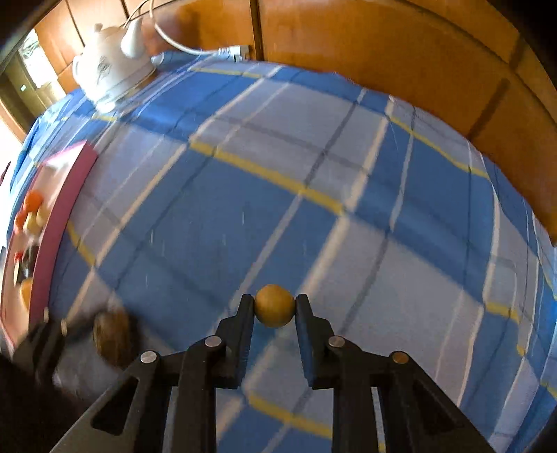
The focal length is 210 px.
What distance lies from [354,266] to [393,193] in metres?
0.079

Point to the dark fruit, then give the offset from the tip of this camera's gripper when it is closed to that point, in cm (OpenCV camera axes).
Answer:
(111, 338), offset (-11.8, 3.2, -1.9)

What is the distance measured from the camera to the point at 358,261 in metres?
0.148

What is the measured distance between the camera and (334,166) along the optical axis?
6.93 inches

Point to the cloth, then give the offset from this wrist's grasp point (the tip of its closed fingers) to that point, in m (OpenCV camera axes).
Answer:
(348, 174), offset (0.064, -0.097, 0.043)

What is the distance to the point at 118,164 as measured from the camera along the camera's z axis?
0.191 m

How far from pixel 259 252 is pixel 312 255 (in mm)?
38

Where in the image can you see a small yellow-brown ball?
[274, 305]

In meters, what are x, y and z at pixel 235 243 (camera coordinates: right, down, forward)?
(-0.028, 0.000, 0.157)

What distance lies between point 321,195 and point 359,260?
2.36 inches

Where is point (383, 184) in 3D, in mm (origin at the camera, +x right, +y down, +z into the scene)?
(98, -53, 168)

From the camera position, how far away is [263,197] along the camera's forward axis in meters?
0.169

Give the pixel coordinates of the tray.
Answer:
(59, 223)

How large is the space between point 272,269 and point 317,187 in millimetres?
76

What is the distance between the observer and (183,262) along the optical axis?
0.502 feet

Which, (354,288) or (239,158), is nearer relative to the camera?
(354,288)

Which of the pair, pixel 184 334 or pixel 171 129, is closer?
pixel 184 334

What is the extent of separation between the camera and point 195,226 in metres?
0.163

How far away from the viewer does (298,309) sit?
0.105 metres

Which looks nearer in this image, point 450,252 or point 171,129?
point 450,252

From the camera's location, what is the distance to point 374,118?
19.8 cm
